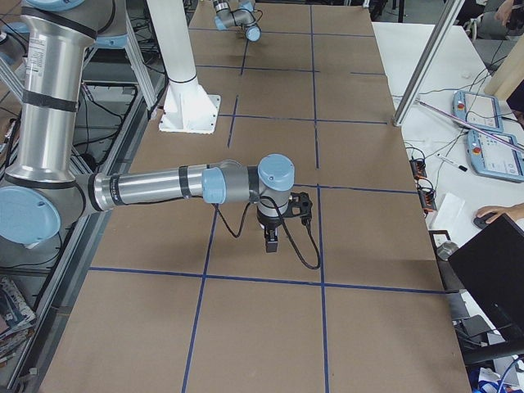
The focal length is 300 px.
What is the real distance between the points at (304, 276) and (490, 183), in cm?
102.0
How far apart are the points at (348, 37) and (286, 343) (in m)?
1.819
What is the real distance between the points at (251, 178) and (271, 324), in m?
0.542
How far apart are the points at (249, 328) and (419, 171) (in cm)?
101.9
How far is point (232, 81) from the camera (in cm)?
164.4
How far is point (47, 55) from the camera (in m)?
0.528
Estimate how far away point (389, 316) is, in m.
0.952
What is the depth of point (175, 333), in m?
0.924
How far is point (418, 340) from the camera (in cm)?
91.2
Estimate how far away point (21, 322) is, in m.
1.533
